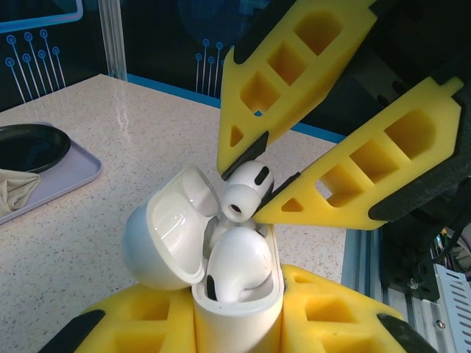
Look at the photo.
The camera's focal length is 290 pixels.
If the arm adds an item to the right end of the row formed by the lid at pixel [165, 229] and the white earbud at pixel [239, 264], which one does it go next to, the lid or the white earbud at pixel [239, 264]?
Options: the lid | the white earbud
the white earbud
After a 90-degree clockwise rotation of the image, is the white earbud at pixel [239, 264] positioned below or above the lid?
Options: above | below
below
